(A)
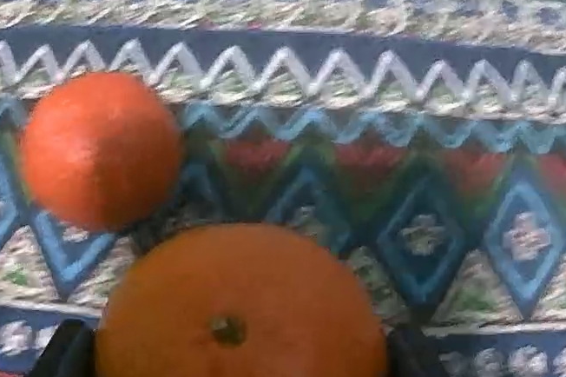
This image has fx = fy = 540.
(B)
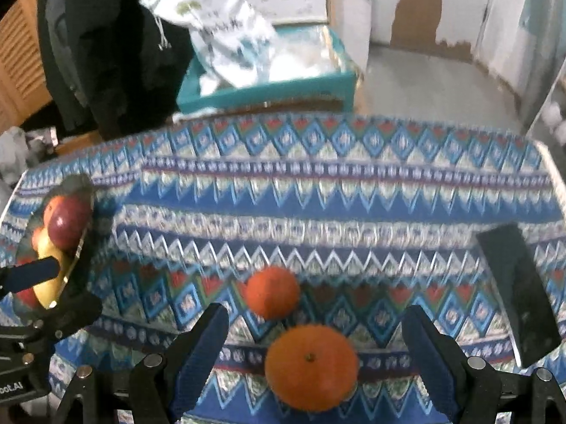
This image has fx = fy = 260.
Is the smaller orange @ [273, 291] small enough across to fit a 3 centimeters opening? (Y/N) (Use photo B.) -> N
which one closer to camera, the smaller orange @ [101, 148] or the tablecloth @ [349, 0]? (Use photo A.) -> smaller orange
